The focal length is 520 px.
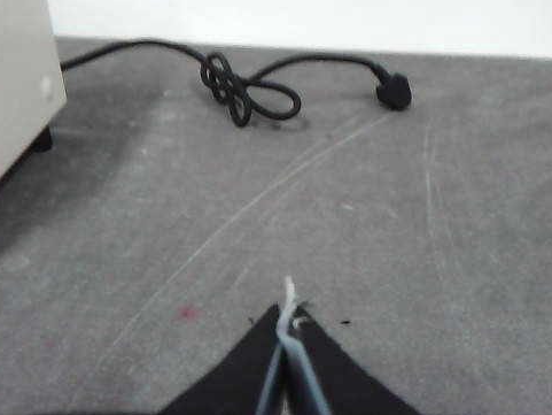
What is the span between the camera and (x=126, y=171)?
1.351 feet

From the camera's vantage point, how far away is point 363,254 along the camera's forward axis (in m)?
0.33

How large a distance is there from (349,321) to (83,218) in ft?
0.64

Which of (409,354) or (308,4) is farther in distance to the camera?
(308,4)

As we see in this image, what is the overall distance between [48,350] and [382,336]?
0.17m

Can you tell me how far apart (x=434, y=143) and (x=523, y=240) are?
0.15 metres

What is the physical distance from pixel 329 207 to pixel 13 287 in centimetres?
21.0

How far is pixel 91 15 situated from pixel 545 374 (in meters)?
0.68

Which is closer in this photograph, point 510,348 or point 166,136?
point 510,348

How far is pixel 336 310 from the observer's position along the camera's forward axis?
28.9cm

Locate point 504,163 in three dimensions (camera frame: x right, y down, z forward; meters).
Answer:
(0.197, -0.038, 0.443)

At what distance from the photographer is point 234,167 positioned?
1.395ft

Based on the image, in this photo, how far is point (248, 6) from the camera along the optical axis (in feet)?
2.25

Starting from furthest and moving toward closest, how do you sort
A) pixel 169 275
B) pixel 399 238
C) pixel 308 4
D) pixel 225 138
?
pixel 308 4
pixel 225 138
pixel 399 238
pixel 169 275

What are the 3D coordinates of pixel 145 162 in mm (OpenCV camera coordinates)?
(-107, -36, 426)

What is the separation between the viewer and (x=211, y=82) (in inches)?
20.96

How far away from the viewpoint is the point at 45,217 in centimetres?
35.6

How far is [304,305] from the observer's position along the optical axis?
0.958 ft

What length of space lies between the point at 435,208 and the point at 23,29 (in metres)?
0.32

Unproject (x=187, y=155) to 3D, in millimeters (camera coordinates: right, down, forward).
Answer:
(-74, -43, 438)

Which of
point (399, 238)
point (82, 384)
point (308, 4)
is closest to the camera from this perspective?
point (82, 384)

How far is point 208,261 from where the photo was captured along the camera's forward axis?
0.32m
